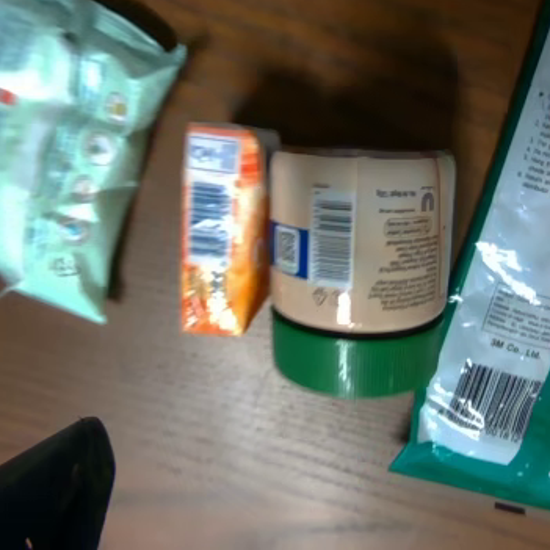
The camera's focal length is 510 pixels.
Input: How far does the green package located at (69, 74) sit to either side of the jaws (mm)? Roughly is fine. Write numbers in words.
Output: One hundred eight millimetres left.
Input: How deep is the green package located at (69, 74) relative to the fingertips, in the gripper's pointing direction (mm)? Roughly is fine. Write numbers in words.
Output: One hundred thirty-one millimetres.
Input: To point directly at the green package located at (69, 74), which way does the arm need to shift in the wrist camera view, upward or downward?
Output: Up.
